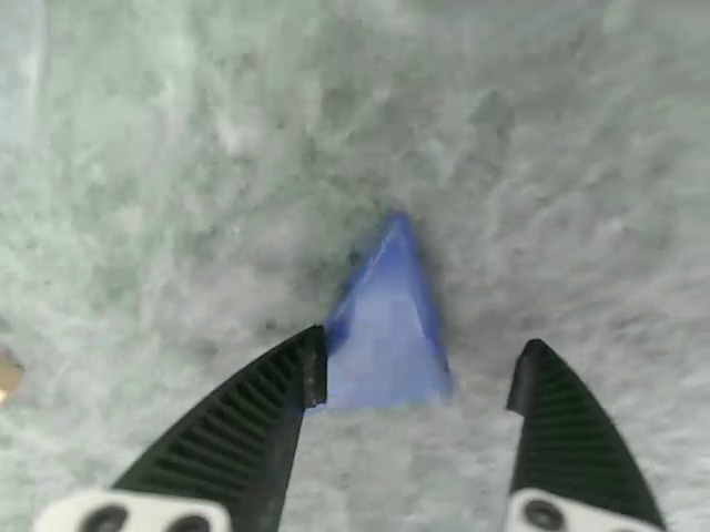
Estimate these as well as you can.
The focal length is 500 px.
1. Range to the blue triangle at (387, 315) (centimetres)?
Close to 11.4 centimetres.
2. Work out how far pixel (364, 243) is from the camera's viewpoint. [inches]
That's 4.6 inches.
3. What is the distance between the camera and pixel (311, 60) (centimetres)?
Close to 9.8 centimetres.
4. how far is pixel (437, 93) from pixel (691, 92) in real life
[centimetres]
roughly 4.9 centimetres
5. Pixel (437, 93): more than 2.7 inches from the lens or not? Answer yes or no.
Yes.
